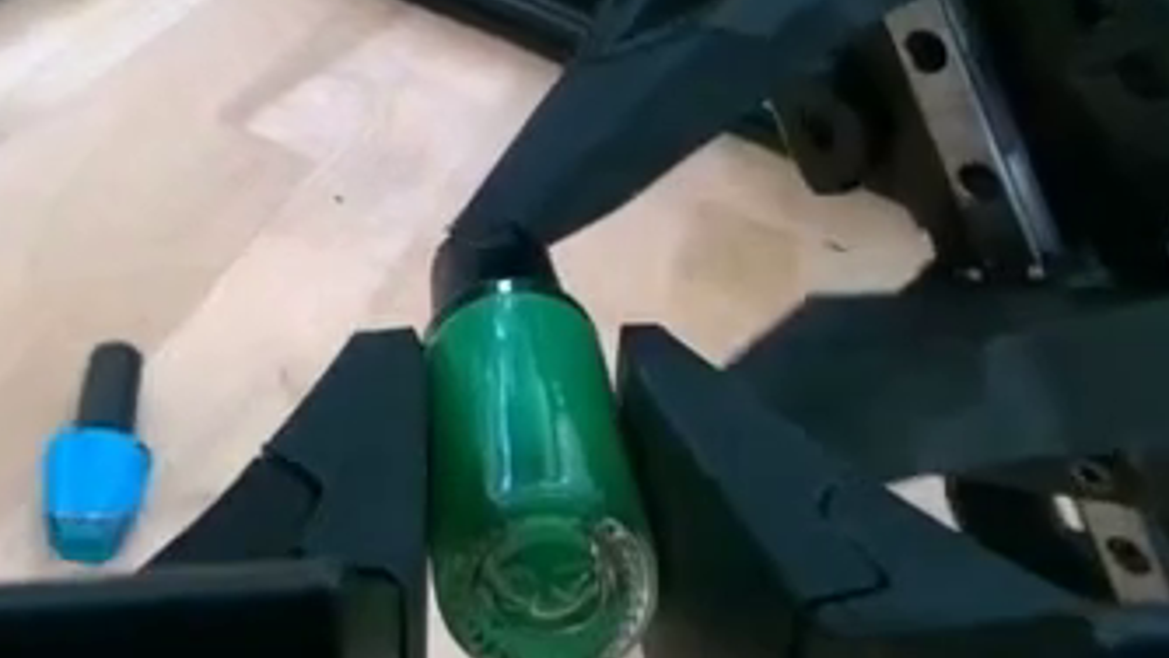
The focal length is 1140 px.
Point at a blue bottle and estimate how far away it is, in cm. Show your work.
Pixel: (96, 481)
Opposite edges: (43, 456), (148, 451)
Size in pixels = √((148 - 43)² + (456 - 451)²) = 105 px
Real size ≈ 2.5 cm
Distance from the camera = focal length · real size / size in pixels = 1140 · 2.5 / 105 = 27.1 cm
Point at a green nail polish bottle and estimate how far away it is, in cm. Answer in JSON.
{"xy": [526, 470], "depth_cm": 8.5}
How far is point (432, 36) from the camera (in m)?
0.538
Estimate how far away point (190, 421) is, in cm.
31.8
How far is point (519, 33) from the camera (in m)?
0.551
